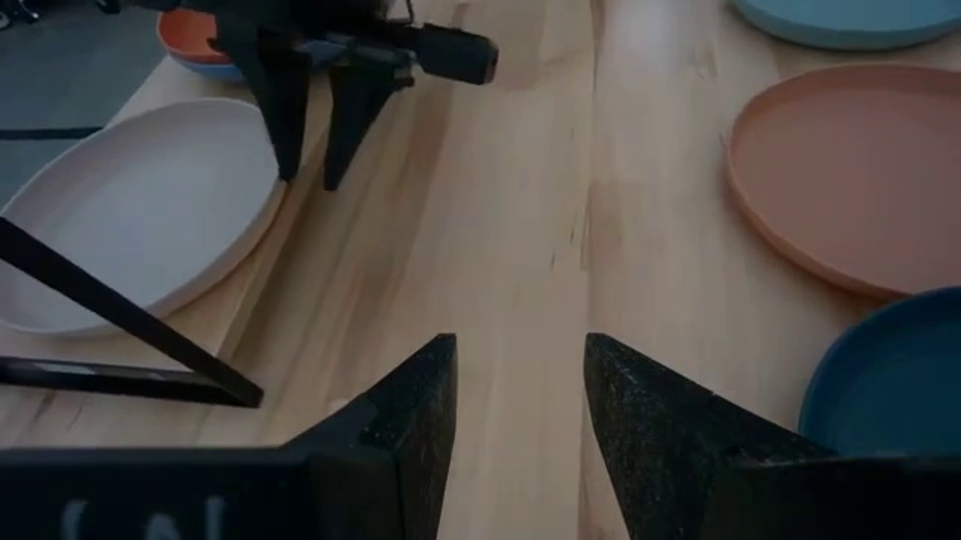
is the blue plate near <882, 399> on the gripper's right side Yes.
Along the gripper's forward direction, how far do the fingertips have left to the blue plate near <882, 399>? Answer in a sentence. The fingertips would draw level with the blue plate near <882, 399> after a forward move of 8.5 cm.
